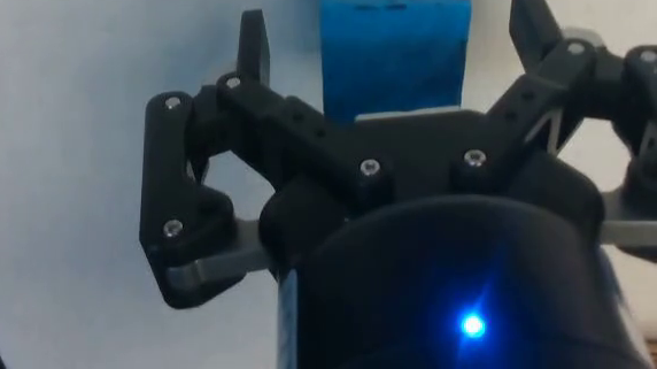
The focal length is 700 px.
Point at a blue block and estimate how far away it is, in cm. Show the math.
Position in the image: (393, 25)
Endpoints: (319, 32), (469, 28)
Size in pixels = sqrt((469 - 319)**2 + (32 - 28)**2) = 150 px
Real size ~ 4.7 cm
Distance = focal length * real size / size in pixels = 700 * 4.7 / 150 = 21.9 cm
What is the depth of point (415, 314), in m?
0.103
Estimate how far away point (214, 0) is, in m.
0.284
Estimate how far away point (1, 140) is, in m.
0.333
